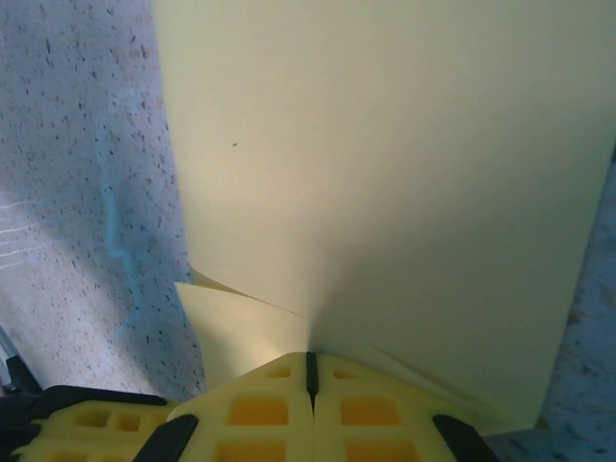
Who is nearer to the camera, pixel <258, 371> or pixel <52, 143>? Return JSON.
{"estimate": "pixel <258, 371>"}
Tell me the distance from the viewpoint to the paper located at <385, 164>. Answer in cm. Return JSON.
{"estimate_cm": 6.8}
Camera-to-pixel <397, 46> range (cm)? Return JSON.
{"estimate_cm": 6.2}
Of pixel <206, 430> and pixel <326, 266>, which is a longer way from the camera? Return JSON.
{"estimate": "pixel <326, 266>"}
